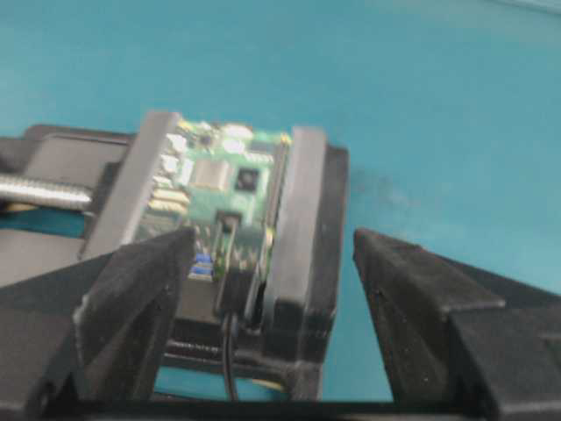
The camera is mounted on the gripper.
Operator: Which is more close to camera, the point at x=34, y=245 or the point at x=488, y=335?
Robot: The point at x=488, y=335.
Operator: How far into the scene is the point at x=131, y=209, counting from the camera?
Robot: 25.0 cm.
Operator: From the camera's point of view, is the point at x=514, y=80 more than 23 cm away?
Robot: Yep.
